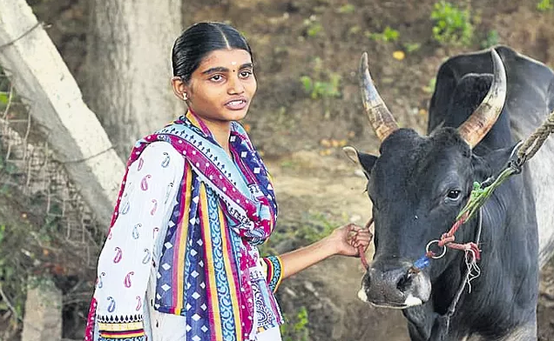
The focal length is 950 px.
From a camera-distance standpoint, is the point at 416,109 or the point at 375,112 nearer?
the point at 375,112

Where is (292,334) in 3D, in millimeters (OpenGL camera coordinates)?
(86, -922, -5321)

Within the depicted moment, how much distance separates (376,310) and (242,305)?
2.93 meters

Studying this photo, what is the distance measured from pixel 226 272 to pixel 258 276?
0.71 feet

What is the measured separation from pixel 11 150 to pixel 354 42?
447 centimetres

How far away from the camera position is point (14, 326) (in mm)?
5471

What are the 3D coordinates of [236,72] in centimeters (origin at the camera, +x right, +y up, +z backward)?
(-12, 28, -273)

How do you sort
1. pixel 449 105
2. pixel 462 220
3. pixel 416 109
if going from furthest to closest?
pixel 416 109 > pixel 449 105 > pixel 462 220

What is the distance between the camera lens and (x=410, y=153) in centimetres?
363

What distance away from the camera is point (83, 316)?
5.41 meters

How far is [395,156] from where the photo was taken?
3649mm

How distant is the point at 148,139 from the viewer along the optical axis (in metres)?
2.62

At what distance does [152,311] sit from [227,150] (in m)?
0.52

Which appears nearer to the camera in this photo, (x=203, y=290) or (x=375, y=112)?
(x=203, y=290)

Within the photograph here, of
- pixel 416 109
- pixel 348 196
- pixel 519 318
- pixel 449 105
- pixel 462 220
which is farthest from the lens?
pixel 416 109

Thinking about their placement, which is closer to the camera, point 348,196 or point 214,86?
point 214,86

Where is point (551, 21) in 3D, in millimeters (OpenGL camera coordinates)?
(2503, 1360, -8628)

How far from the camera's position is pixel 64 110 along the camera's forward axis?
4.72 metres

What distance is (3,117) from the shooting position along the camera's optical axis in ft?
16.3

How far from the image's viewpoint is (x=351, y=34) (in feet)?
29.0

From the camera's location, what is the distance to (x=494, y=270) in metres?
4.02

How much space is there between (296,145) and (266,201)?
16.7 ft

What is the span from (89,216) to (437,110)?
209cm
